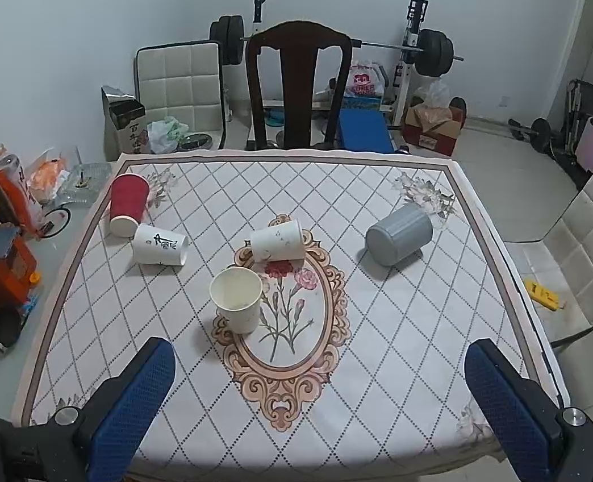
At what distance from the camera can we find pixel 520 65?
222.0 centimetres

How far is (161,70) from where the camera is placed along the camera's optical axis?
1368 millimetres

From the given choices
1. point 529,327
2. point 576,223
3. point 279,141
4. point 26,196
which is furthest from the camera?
point 279,141

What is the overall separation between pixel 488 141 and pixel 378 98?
1130 mm

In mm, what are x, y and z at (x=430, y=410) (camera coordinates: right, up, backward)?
(191, -248, -439)

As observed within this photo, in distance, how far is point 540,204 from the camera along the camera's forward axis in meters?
1.98

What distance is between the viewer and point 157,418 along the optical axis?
42.3cm

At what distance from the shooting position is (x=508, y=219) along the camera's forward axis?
1854mm

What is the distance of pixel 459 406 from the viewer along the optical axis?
43.9 cm

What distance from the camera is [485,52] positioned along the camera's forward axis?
2173mm

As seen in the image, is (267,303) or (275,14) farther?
(275,14)

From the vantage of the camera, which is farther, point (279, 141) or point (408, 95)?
point (408, 95)

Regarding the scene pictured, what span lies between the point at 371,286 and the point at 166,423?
0.40 metres

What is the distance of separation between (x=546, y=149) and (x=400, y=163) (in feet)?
8.52

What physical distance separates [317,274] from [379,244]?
12.2cm

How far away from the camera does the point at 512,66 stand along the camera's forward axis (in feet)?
7.34

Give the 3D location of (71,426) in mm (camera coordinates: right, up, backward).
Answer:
(-60, -48, -68)
